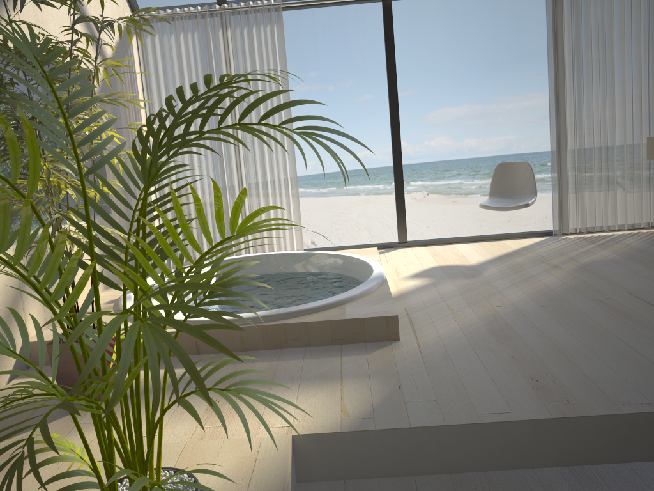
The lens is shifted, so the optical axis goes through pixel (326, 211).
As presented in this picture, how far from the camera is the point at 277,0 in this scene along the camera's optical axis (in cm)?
452

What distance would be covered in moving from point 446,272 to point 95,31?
292 cm

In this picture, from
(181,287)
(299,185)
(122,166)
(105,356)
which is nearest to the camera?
(181,287)

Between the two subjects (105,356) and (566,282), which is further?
(566,282)

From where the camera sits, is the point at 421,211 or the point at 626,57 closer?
the point at 626,57

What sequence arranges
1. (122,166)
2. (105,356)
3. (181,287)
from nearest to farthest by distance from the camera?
(181,287) < (105,356) < (122,166)

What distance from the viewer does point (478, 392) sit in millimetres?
2104

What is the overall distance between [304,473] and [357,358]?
68 centimetres

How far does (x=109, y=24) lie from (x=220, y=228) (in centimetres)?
173

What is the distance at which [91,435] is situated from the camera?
203 cm

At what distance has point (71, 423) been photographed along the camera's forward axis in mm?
2129

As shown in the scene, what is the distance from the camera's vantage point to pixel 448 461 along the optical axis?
1901 millimetres

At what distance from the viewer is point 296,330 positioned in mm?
2697

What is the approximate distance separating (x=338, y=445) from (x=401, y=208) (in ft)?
10.1

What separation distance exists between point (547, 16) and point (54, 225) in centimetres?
393

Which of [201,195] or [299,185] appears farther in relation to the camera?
[299,185]

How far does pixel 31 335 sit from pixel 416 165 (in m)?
12.8

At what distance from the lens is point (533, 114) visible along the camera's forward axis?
46.6 ft

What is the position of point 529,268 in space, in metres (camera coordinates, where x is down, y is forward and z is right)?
(0.38, 3.79, 1.36)

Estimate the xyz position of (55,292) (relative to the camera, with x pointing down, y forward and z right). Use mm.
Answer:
(152, 1062, -509)

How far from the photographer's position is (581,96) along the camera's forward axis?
452cm

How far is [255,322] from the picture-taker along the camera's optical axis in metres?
2.73

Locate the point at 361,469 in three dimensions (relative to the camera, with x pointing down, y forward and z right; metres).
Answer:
(0.87, 1.91, 0.12)
